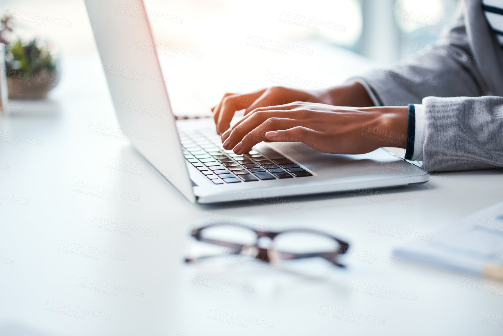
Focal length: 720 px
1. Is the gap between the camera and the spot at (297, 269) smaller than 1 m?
Yes
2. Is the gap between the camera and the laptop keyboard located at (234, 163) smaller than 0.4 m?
No
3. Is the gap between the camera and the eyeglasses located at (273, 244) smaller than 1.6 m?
Yes
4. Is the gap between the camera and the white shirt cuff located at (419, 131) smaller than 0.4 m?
No
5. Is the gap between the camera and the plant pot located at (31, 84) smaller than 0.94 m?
No
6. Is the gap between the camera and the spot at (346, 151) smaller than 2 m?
Yes
